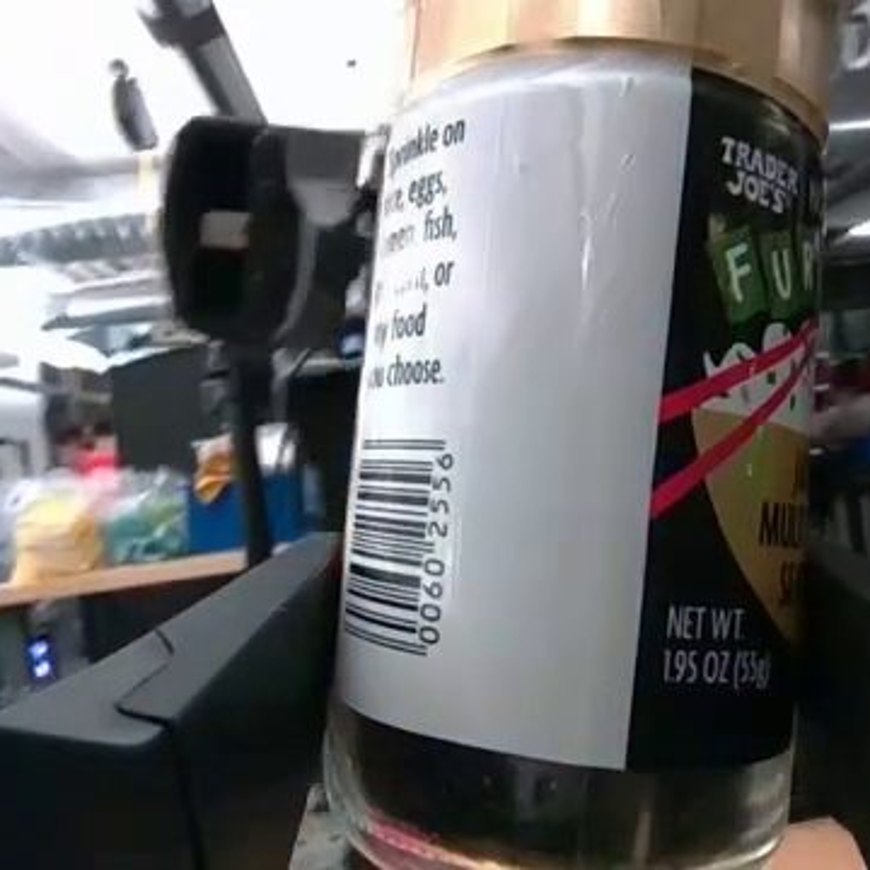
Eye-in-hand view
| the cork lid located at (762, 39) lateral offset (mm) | right: 19 |
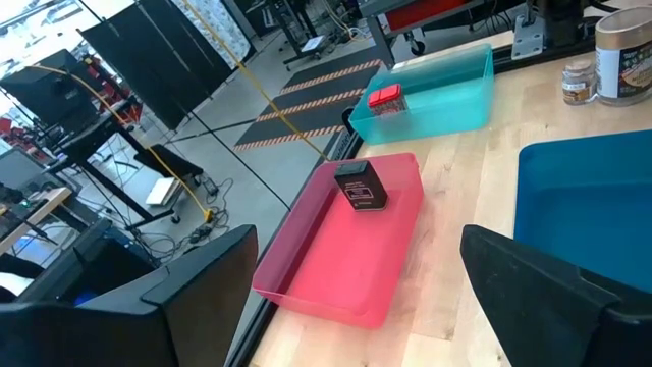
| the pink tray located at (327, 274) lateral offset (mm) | left: 13 |
